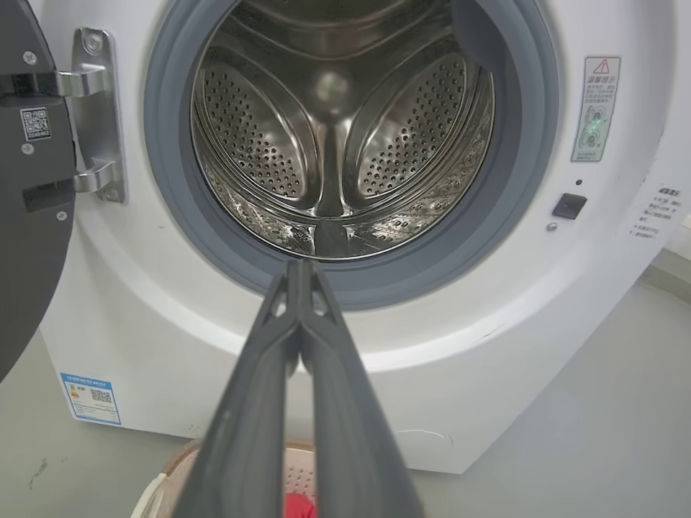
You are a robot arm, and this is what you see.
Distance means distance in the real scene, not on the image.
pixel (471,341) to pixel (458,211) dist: 14 cm
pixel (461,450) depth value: 54 cm
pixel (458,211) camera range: 40 cm
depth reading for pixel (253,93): 62 cm
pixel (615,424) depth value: 79 cm
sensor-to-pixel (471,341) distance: 41 cm
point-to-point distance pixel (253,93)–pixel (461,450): 68 cm
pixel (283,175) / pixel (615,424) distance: 87 cm
